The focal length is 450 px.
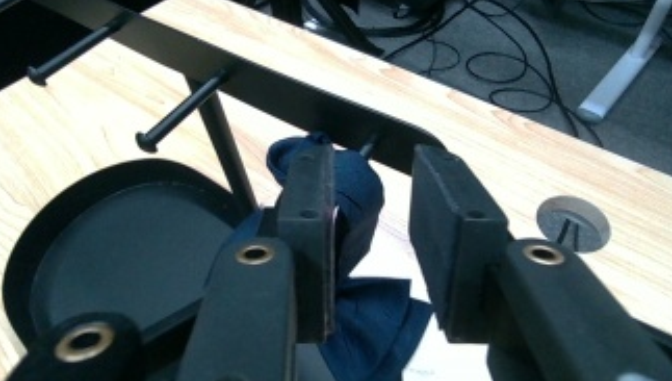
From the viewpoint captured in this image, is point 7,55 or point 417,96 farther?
point 7,55

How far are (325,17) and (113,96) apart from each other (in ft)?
4.093

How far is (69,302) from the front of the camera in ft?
1.050

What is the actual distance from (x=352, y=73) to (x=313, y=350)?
279mm

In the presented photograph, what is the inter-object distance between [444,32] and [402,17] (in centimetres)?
16.5

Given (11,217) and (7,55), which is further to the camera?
(7,55)

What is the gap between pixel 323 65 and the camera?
0.468 metres

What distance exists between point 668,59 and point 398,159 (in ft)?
5.480

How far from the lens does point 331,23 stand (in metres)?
1.583

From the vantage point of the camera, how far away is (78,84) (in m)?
0.484

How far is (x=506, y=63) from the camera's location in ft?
4.743

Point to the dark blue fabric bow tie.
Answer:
(338, 232)

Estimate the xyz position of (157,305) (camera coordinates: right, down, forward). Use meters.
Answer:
(-0.122, 0.078, 0.312)

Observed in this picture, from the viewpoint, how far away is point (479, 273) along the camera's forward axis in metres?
0.077

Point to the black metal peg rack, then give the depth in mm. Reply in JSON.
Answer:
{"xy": [209, 48], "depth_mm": 166}

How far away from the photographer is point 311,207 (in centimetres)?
7.7

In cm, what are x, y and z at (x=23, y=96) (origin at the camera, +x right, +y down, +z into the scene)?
(-33.5, -10.0, 47.8)

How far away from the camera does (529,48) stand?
58.24 inches
